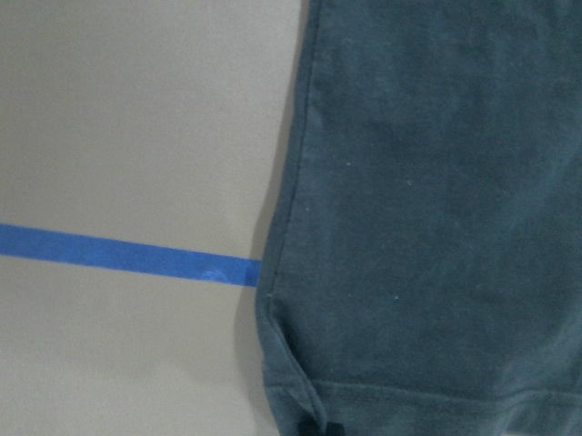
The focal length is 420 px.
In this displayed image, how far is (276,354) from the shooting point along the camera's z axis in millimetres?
155

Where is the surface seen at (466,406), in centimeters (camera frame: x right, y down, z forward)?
(7.2, 7.7, 17.4)

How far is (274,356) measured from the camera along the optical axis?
15.5 centimetres

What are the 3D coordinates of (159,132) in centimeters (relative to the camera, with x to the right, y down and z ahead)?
(-4.3, -2.9, 13.9)

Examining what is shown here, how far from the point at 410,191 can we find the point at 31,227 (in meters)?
0.13

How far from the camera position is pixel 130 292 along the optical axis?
0.477ft

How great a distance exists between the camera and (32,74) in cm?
12.9

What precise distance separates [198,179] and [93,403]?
0.09m

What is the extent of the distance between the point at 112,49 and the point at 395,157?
0.10m

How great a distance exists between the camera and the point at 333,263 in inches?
6.15

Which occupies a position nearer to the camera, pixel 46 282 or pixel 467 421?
pixel 46 282

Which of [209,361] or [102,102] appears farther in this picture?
[209,361]

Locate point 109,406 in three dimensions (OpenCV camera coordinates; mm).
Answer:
(-65, 66, 150)

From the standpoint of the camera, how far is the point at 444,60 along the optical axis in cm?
15.4

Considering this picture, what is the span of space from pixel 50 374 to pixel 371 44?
159 millimetres

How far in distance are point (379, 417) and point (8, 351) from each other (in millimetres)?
138

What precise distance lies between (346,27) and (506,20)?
0.06 m

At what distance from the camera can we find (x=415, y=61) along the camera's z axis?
0.15m

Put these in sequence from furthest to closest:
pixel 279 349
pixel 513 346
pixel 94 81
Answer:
pixel 513 346 > pixel 279 349 > pixel 94 81

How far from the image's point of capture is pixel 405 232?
6.32 inches

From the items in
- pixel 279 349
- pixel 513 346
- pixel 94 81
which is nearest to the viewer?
pixel 94 81

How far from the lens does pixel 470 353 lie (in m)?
0.17

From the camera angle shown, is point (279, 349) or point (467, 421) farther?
point (467, 421)
